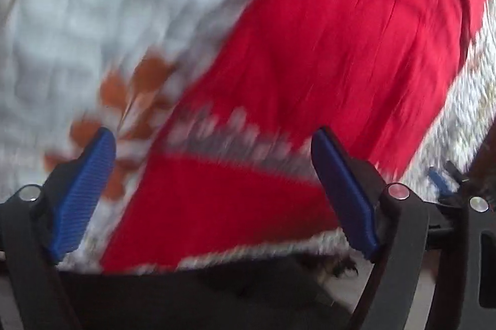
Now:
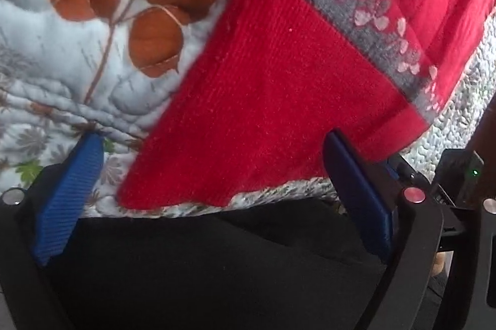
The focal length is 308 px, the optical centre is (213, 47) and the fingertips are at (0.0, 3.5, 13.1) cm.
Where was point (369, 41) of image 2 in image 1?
[273, 164]
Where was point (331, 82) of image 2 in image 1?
[244, 192]
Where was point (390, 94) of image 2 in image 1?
[308, 189]
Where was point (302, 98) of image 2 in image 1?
[221, 204]
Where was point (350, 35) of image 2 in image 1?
[252, 166]
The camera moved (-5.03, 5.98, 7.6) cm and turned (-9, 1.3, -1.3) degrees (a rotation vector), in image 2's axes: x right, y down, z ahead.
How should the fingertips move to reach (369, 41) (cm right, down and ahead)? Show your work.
Same point in image 1: (273, 164)
Lens distortion: too large to triangulate
Depth by eye ~ 16.1 cm
Right of the camera ~ 9.0 cm
Down from the camera ~ -0.3 cm
Offset = (right, down, depth) - fingertips = (9.0, -0.3, 16.1) - (0.0, 3.5, 13.1) = (9.0, -3.8, 3.0) cm
Between the fingers? no
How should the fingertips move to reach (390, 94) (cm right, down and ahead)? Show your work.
Same point in image 1: (308, 189)
Lens distortion: too large to triangulate
Depth by eye ~ 21.2 cm
Right of the camera ~ 14.1 cm
Down from the camera ~ 3.8 cm
Offset = (right, down, depth) - fingertips = (14.1, 3.8, 21.2) - (0.0, 3.5, 13.1) = (14.1, 0.3, 8.1) cm
Between the fingers? no
